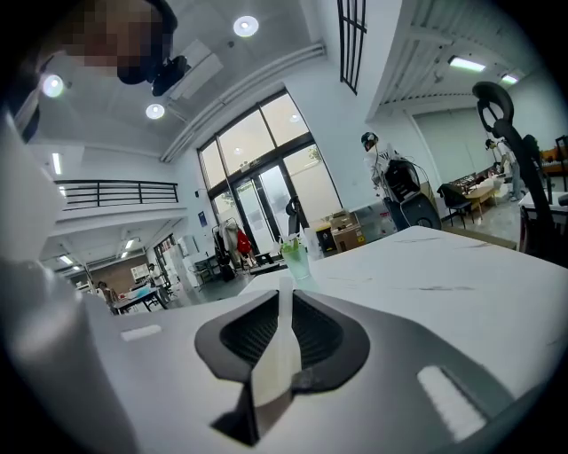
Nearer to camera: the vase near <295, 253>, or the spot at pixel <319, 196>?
vase near <295, 253>
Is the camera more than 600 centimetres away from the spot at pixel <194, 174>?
no
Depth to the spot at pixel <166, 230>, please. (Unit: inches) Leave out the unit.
174.3
